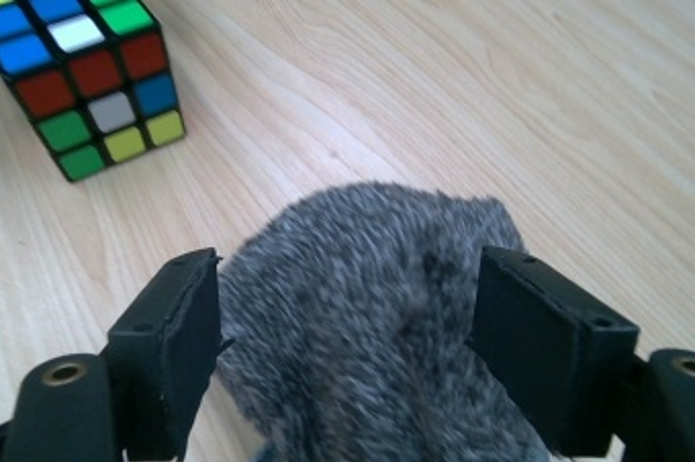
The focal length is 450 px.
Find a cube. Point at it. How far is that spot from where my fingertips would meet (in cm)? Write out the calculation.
Where the fingertips would meet: at (345, 271), depth: about 11.2 cm
Cube: at (76, 50), depth: about 15.2 cm
Ahead = object depth - fingertip depth = 15.2 - 11.2 = 4.0 cm
Right of the fingertips: about -8.9 cm
Down from the fingertips: about -7.4 cm
Total distance = sqrt(ahead^2 + right^2 + down^2) = sqrt(4.0^2 + (-8.9)^2 + (-7.4)^2) = 12.2 cm
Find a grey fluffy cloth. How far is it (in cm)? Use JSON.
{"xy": [381, 411], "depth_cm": 10.7}
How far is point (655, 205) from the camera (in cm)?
20.6
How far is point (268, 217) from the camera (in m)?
0.189
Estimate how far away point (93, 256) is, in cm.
17.5
